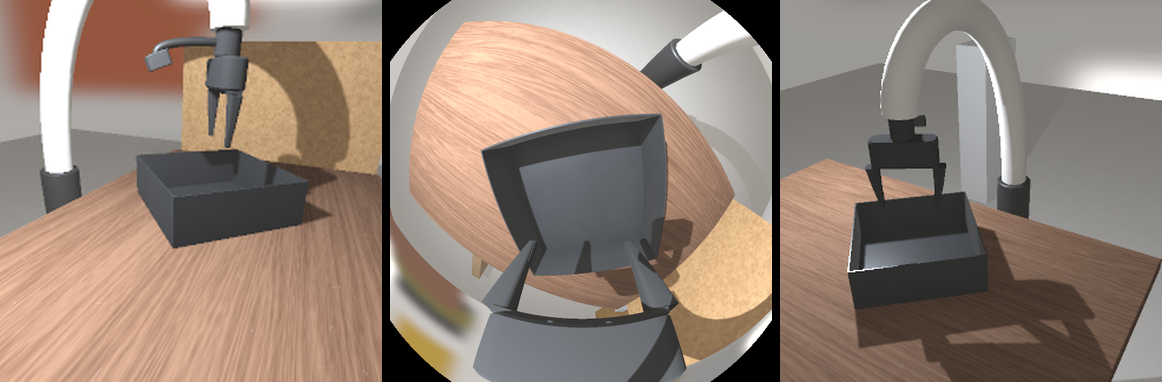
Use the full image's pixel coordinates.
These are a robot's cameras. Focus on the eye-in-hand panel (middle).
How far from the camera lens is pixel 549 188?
26.6 cm

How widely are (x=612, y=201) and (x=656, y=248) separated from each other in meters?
0.13

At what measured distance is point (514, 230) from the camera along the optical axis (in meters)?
0.22

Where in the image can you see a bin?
[583, 191]

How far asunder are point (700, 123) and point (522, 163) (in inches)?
63.60

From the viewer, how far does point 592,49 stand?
0.569 feet

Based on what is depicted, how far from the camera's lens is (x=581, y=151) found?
0.794ft

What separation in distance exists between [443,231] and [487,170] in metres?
2.52

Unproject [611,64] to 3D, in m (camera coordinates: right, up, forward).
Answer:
(0.055, 0.230, 0.185)

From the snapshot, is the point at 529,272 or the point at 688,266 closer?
the point at 529,272

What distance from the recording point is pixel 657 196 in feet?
0.68

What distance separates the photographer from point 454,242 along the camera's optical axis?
5.018ft

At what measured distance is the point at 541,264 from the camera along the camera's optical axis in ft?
0.89

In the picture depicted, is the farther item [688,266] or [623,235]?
[688,266]

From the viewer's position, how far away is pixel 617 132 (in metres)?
0.23

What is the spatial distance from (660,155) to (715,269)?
47.7 centimetres

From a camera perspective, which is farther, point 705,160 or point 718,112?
point 718,112

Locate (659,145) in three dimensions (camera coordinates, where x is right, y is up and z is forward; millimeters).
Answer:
(108, 62, 169)
